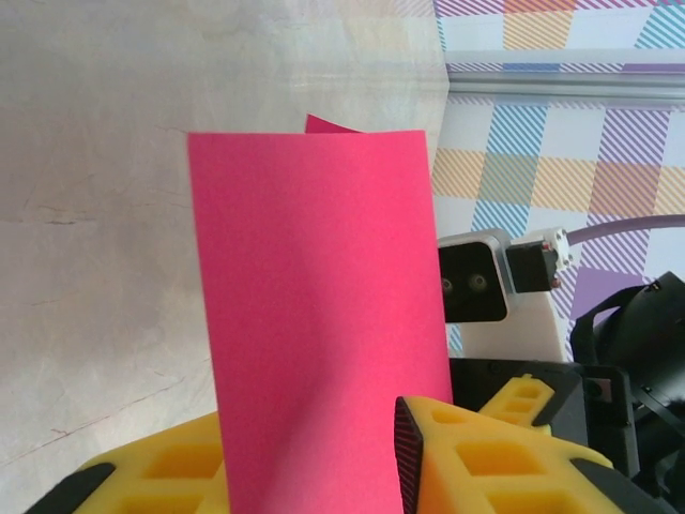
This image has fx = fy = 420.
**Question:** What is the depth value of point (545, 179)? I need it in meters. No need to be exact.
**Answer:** It's about 0.69 meters away.

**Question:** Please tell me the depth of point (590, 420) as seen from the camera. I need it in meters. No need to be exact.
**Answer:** 0.17 meters from the camera.

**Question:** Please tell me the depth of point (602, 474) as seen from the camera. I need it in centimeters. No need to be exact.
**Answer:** The camera is 6 centimeters from point (602, 474).

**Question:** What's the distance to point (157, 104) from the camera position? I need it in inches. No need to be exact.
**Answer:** That's 7 inches.

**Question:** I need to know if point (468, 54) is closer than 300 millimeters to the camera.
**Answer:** no

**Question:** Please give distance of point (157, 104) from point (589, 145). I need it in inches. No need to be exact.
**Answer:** approx 28 inches

